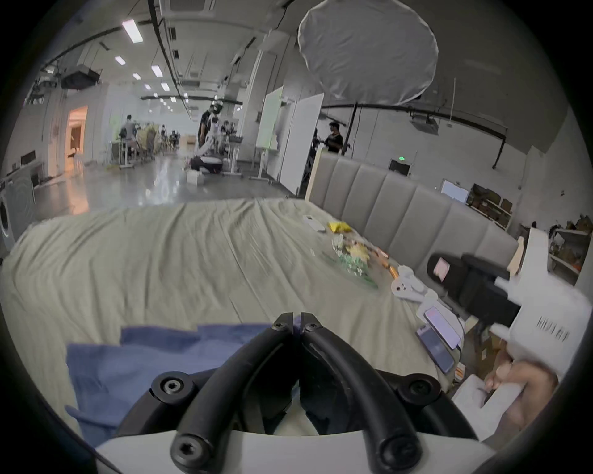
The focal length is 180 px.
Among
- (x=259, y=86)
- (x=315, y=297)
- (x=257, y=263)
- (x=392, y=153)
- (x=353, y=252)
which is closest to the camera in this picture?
(x=315, y=297)

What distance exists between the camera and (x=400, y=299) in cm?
48.5

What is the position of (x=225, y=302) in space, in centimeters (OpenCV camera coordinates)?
(-15.8, 14.3, 35.1)

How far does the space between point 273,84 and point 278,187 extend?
13.658ft

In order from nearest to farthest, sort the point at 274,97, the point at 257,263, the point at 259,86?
the point at 257,263, the point at 274,97, the point at 259,86

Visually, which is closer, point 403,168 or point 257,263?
point 257,263

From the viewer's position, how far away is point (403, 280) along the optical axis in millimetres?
499

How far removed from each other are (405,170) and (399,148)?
102.0cm

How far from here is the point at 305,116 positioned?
2457 mm

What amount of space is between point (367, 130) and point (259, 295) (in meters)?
8.951

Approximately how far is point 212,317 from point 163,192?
8.795ft

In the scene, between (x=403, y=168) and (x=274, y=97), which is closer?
(x=274, y=97)

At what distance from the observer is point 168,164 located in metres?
3.625

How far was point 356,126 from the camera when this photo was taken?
719.1 centimetres

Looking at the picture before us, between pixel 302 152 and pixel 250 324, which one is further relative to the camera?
pixel 302 152

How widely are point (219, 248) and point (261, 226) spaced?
226 millimetres

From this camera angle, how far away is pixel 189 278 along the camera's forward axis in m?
0.375

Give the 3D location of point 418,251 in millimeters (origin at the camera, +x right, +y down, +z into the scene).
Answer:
(485, 54, 593)

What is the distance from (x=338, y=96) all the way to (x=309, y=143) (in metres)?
1.573

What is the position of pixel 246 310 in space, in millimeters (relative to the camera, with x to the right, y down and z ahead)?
(-108, 157, 350)

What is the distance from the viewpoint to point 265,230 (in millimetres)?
684

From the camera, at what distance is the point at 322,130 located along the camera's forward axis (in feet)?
25.567

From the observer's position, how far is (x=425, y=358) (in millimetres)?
293
